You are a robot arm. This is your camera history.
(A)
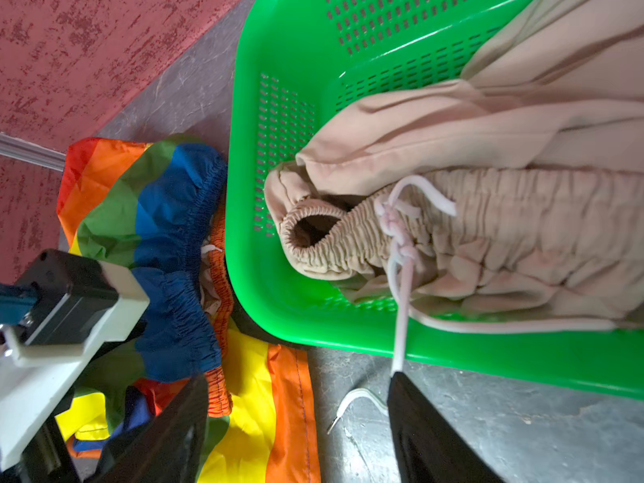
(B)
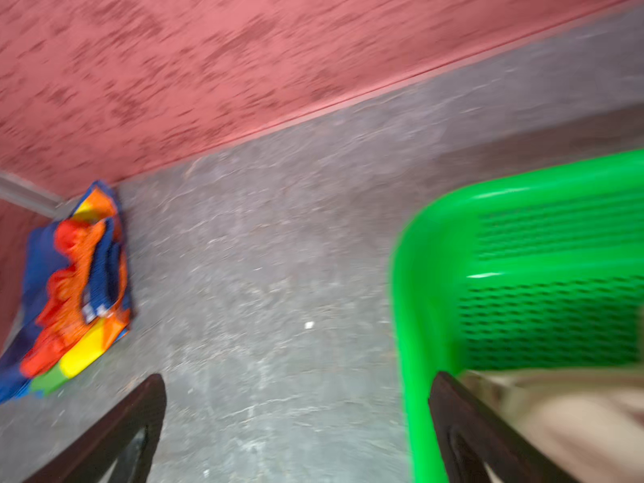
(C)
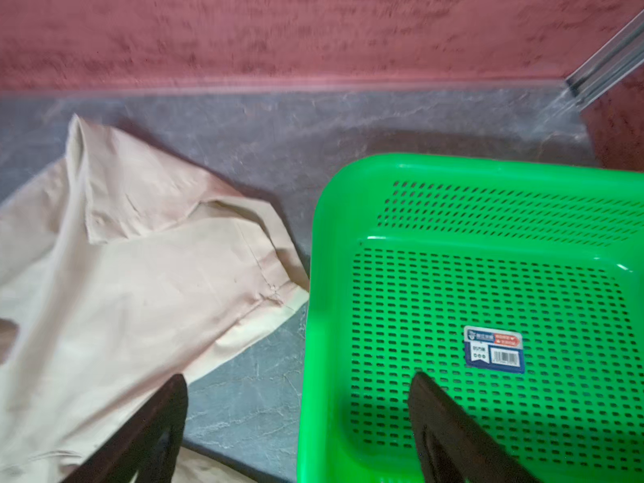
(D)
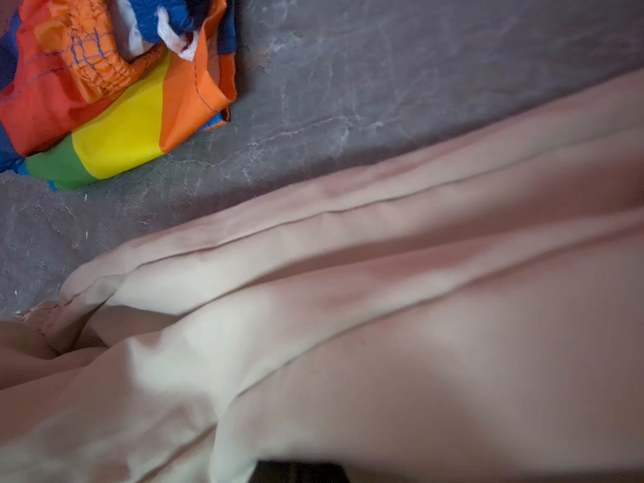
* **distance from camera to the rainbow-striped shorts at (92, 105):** 13.8 cm
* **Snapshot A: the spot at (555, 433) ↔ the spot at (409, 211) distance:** 16.3 cm
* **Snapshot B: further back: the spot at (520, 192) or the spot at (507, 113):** the spot at (507, 113)
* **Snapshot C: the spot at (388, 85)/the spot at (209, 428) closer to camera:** the spot at (209, 428)
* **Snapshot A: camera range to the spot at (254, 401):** 25.2 cm
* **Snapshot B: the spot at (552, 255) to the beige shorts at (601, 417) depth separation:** 5.6 cm
